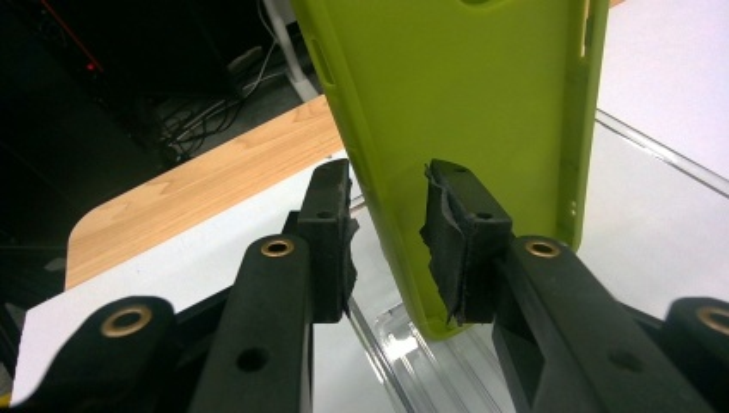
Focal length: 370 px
camera range to the green phone case seen at (465, 129) (metres)	0.101
point-to-point distance point (413, 167)–the green phone case seen at (465, 129) (metres)	0.017
point (674, 236) or point (234, 95) farther away	point (234, 95)
lens-to-point (387, 21) distance (metres)	0.078
point (459, 160) camera range (metres)	0.106
point (459, 160)–point (31, 121) distance (metres)	1.234
point (31, 121) z-depth (metres)	0.948
